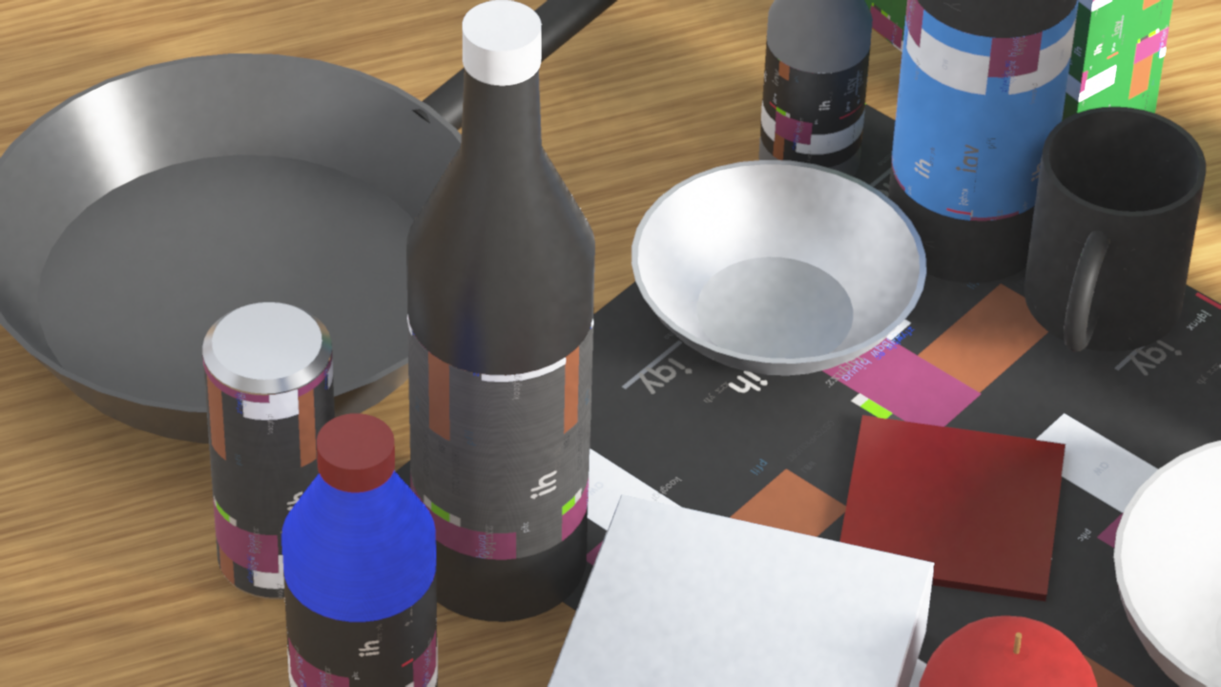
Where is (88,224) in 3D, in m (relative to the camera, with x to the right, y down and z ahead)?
(-0.246, -0.056, 1.830)

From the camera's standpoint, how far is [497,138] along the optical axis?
4.920 ft

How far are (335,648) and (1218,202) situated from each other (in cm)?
55.0

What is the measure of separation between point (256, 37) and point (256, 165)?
99 millimetres

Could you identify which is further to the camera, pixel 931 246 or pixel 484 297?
pixel 931 246

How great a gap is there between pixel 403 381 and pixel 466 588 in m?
0.138

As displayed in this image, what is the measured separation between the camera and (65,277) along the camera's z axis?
1.804 m

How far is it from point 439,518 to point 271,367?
0.343 feet

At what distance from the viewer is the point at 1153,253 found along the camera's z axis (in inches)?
68.85

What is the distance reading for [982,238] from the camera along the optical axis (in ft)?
5.904

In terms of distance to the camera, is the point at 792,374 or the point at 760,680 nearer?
the point at 760,680

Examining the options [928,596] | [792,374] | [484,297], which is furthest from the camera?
[792,374]

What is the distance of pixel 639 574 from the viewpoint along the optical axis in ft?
5.329

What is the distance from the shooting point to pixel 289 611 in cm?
154.7

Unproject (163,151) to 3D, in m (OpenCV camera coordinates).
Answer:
(-0.214, -0.092, 1.858)

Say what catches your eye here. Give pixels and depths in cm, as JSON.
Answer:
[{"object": "tile", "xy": [958, 504], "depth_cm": 171.3}, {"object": "pan", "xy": [223, 220], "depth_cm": 183.4}]

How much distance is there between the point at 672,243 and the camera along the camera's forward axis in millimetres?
1804

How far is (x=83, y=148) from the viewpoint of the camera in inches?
72.25
